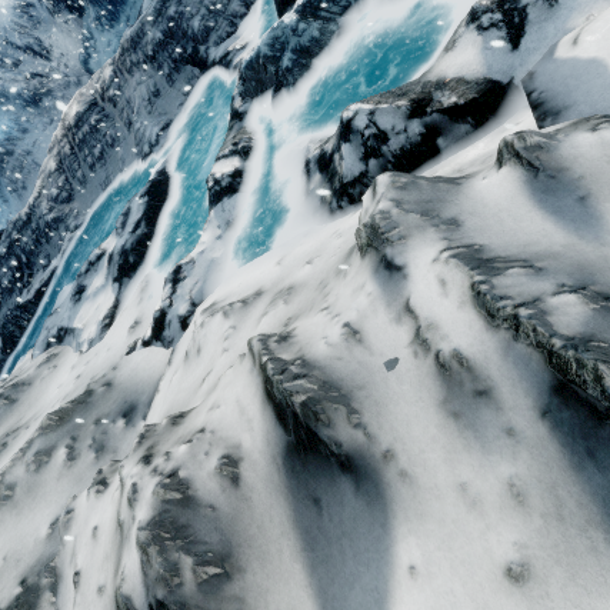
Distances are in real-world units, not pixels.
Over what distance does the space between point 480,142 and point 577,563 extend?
3.08 metres

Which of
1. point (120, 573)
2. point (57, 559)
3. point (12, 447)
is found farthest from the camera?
point (12, 447)

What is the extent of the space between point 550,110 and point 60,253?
43.4 ft

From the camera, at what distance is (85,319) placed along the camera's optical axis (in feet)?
29.4

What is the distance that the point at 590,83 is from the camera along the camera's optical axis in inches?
117

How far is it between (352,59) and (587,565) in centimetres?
625

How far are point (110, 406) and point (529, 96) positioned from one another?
19.0ft

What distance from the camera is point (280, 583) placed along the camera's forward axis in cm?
261

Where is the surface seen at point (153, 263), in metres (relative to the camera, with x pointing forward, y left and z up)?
(8.10, 2.69, 0.78)

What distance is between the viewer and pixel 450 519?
216 cm

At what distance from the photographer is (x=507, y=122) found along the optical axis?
12.0ft

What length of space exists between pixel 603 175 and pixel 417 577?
2.20 m

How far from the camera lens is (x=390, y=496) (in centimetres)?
239

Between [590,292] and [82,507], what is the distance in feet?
12.9

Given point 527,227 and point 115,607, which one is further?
point 115,607

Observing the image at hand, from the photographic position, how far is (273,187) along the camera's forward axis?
6.27 metres

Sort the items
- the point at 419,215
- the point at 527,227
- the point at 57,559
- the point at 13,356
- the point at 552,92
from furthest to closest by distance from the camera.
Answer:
the point at 13,356
the point at 57,559
the point at 552,92
the point at 419,215
the point at 527,227

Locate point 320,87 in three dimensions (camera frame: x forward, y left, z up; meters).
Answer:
(6.42, -0.23, 3.22)

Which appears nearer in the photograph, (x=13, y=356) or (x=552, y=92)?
(x=552, y=92)

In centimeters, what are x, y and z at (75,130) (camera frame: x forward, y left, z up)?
(1319, 687, 526)

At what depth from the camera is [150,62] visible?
11048mm

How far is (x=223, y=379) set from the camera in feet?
11.8

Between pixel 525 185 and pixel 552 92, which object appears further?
pixel 552 92
